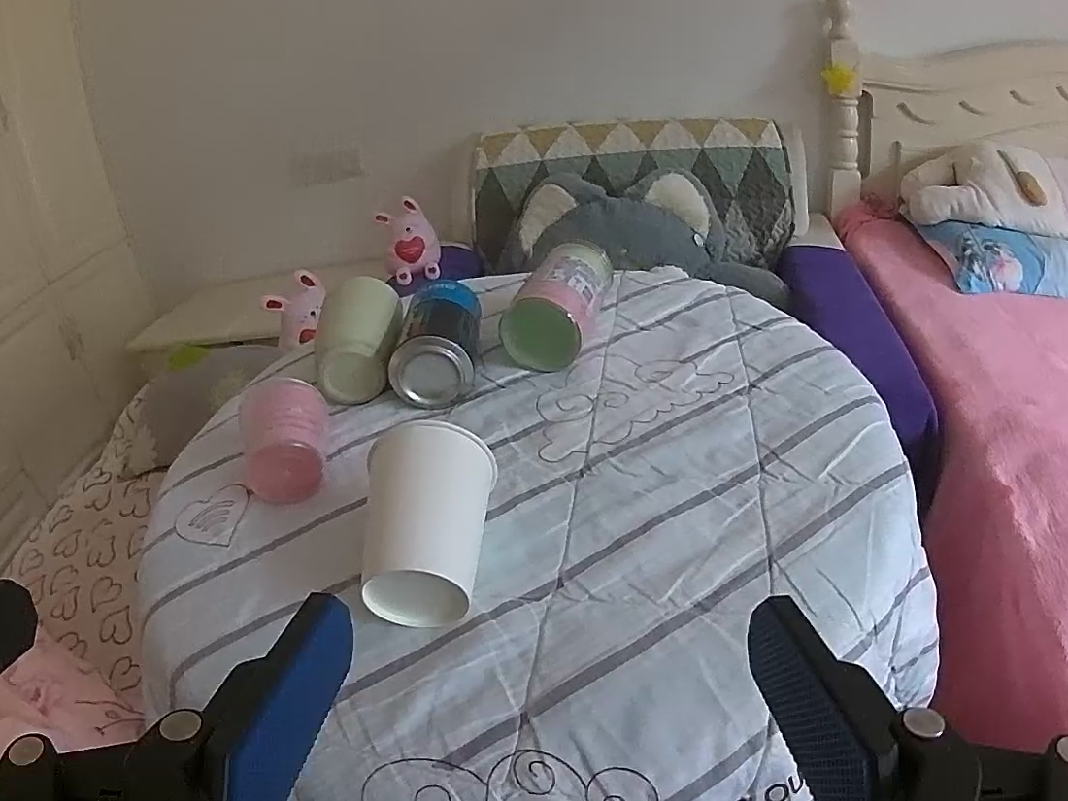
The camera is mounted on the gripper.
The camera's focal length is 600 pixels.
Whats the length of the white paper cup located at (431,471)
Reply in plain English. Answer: Measured along its longest side, the white paper cup located at (431,471) is about 10.7 centimeters.
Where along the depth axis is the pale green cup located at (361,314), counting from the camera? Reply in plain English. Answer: The scene depth at the pale green cup located at (361,314) is 47.9 centimeters.
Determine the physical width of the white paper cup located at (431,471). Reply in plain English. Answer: A gripper closing on the white paper cup located at (431,471) needs an opening of about 5.8 centimeters.
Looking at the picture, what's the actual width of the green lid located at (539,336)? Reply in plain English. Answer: The green lid located at (539,336) has a width of 6.5 centimeters.
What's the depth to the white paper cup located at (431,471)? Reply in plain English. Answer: The white paper cup located at (431,471) has a depth from the camera of 29.7 centimeters.
